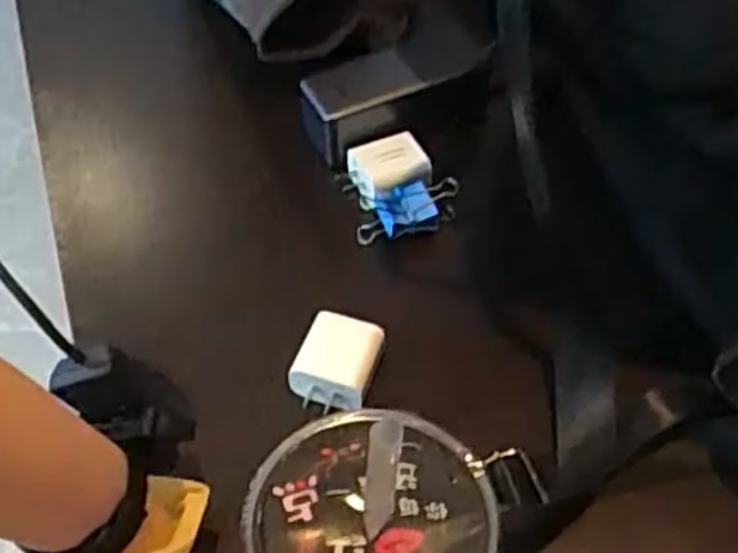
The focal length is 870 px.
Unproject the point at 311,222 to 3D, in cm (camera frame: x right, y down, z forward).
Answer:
(-4.3, -4.0, 64.3)

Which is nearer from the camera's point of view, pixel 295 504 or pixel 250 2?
pixel 295 504

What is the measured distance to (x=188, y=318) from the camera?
65.2 centimetres

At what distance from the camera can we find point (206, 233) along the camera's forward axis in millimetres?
664

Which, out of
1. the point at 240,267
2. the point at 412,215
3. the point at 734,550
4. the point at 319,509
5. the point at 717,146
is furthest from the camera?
the point at 240,267

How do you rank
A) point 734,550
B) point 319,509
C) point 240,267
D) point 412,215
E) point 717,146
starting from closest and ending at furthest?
point 319,509, point 717,146, point 734,550, point 412,215, point 240,267

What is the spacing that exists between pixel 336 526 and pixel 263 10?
0.422m

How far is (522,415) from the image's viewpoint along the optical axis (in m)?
0.489

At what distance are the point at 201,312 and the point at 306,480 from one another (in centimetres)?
33.1

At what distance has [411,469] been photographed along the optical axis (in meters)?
0.344

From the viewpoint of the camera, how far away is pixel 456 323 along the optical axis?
0.527 meters

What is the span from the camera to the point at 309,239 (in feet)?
2.104

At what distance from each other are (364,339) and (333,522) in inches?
7.59

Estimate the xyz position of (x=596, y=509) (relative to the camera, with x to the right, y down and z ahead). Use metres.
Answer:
(0.120, 0.123, 0.464)

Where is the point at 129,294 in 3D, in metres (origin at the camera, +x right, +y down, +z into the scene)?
(-0.184, 0.014, 0.661)

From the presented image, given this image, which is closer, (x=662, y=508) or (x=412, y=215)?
(x=662, y=508)

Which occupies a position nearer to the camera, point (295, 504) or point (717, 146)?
point (295, 504)

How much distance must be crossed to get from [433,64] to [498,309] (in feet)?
0.695

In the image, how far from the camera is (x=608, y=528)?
1.512ft

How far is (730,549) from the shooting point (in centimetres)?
45.4

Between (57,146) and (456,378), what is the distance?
38.8cm

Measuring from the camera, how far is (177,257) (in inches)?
26.14

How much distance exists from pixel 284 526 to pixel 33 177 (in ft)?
5.690
